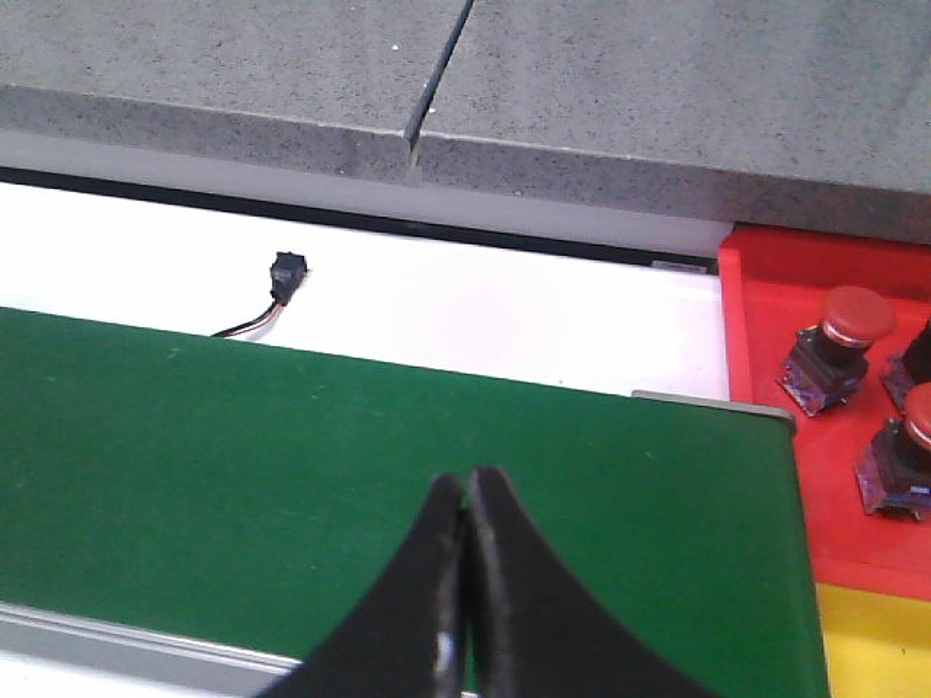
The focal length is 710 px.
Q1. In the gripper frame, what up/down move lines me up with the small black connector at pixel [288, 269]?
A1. It's 6.3 centimeters down.

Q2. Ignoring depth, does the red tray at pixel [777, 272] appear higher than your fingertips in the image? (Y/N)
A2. Y.

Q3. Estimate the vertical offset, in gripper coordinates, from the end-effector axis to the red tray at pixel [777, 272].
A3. Move the gripper 6.5 centimeters down.

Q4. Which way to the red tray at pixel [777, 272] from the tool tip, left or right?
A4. Right, as far as I can tell.

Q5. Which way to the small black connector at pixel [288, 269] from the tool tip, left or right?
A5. Left, as far as I can tell.

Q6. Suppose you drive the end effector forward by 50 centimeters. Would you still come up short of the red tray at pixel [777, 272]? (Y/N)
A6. N

